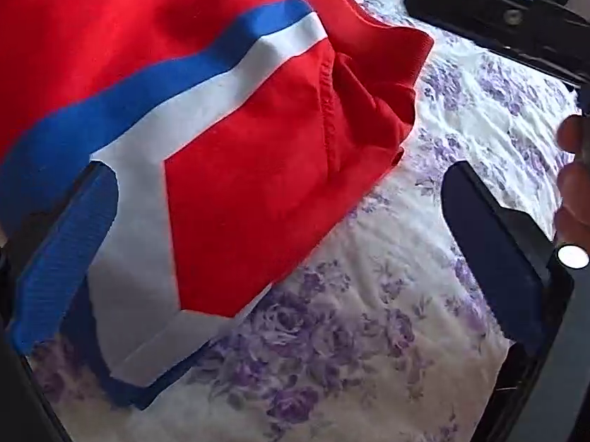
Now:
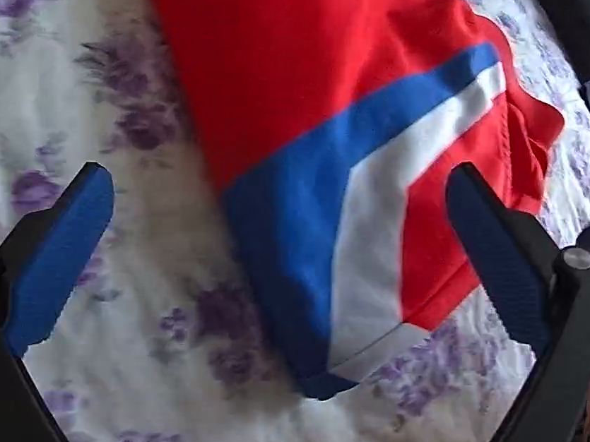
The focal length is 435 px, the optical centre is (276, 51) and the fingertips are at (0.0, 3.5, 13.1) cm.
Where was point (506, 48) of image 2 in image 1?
out of view
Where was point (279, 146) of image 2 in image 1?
[22, 164]
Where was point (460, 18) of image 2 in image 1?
out of view
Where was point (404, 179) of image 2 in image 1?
[158, 160]
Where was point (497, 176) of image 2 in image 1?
[314, 127]
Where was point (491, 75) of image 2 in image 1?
[298, 30]
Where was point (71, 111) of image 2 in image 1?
out of view
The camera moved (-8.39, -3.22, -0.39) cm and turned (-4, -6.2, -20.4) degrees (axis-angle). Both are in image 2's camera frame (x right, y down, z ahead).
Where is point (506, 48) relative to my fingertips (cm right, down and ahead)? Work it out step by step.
Match in image 1: out of view, so can't triangulate
Depth by eye ≈ 27.9 cm
Right of the camera ≈ 16.4 cm
Down from the camera ≈ -0.2 cm
From the fingertips = (right, down, depth) - fingertips = (16.4, -0.2, 27.9) - (0.0, 3.5, 13.1) = (16.4, -3.7, 14.8) cm
Between the fingers? no
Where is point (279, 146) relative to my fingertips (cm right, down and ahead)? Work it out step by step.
Match in image 1: (22, 164)
Lens distortion: too large to triangulate
Depth by eye ≈ 14.4 cm
Right of the camera = (x - centre x) × depth / focal length = (279 - 276) × 14.4 / 435 = 0.1 cm
Down from the camera = (y - centre y) × depth / focal length = (146 - 51) × 14.4 / 435 = 3.1 cm
From the fingertips = (right, down, depth) - fingertips = (0.1, 3.1, 14.4) - (0.0, 3.5, 13.1) = (0.1, -0.4, 1.3) cm
Between the fingers? maybe
